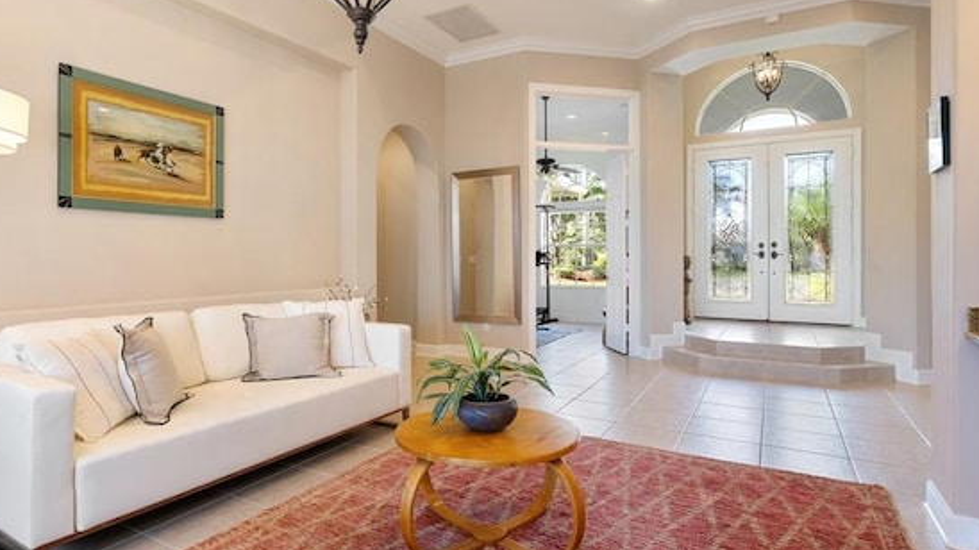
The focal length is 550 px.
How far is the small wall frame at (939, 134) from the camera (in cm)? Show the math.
Edges: (939, 96), (939, 172)
Actual size ≈ 31.7 cm
Apparent size = 172 - 96 = 76 px
Depth = focal length * actual size / apparent size = 550 * 31.7 / 76 = 229.4 cm
